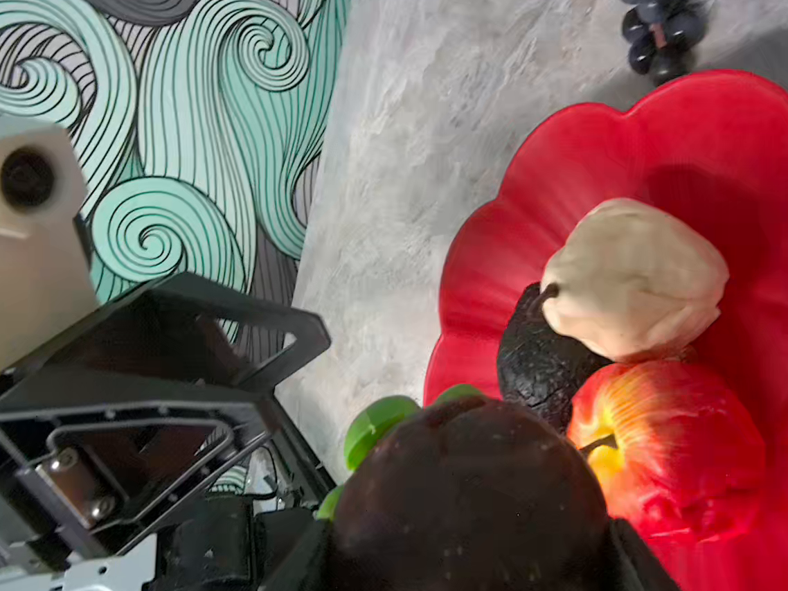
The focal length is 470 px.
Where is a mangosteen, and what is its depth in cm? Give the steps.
Location: (469, 519)
Endpoints: (330, 548), (602, 548)
Size in pixels = 602 − 330 = 272 px
Real size ≈ 4.8 cm
Distance from the camera = focal length × real size ÷ size in pixels = 470 × 4.8 ÷ 272 = 8.3 cm
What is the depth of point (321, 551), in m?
0.09
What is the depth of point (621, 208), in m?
0.20
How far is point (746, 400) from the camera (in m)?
0.20
